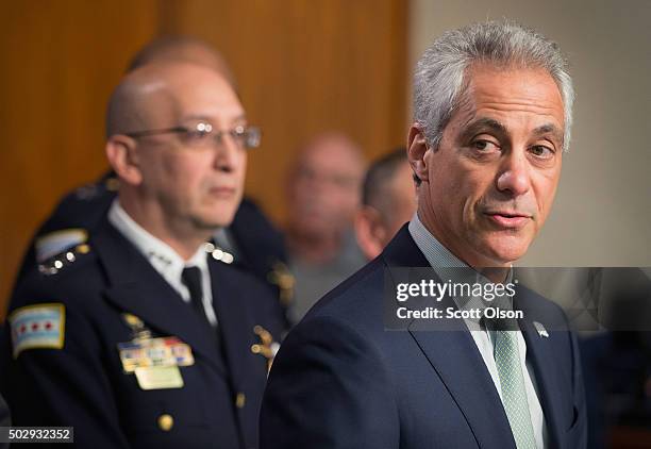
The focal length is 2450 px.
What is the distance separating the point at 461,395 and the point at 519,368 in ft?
0.61

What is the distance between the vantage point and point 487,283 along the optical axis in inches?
128

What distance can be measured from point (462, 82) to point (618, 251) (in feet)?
1.79

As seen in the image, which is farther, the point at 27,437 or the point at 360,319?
the point at 27,437

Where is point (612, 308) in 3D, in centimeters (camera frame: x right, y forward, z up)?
(42, 358, -12)

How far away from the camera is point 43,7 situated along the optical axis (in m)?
7.89

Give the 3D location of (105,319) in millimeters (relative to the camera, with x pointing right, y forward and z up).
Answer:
(-399, 4461, -173)

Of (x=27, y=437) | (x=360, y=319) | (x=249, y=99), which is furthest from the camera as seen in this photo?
(x=249, y=99)

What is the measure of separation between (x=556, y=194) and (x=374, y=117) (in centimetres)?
585

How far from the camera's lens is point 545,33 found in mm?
3342

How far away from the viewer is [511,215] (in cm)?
313

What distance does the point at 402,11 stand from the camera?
6266mm

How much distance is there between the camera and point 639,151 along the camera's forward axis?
3.61m

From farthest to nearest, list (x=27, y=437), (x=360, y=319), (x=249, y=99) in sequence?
(x=249, y=99) → (x=27, y=437) → (x=360, y=319)

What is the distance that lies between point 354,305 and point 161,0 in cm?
568

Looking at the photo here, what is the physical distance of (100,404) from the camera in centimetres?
423

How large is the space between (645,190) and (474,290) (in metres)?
0.48

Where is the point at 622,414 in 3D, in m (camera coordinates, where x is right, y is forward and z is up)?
(0.57, 4.74, -0.37)

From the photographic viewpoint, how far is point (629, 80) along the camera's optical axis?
3650 mm

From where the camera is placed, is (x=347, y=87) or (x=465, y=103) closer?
(x=465, y=103)

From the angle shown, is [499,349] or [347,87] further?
[347,87]

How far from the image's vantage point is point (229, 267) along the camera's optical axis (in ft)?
16.8

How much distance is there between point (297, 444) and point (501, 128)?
1.55ft
